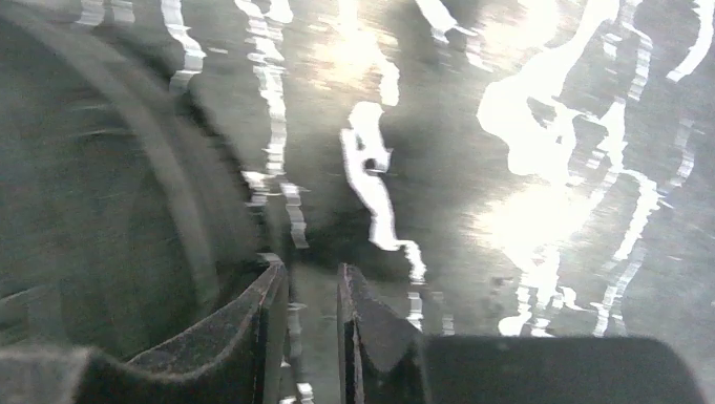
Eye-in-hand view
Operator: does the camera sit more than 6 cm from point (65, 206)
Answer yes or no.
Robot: Yes.
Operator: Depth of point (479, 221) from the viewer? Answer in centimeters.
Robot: 15.9 cm.
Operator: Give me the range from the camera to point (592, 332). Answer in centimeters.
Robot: 16.5 cm.
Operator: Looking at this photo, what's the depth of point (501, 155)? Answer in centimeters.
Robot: 15.1 cm.
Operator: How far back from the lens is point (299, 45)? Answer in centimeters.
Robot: 14.9 cm.
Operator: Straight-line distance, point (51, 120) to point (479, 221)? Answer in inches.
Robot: 5.3 in.
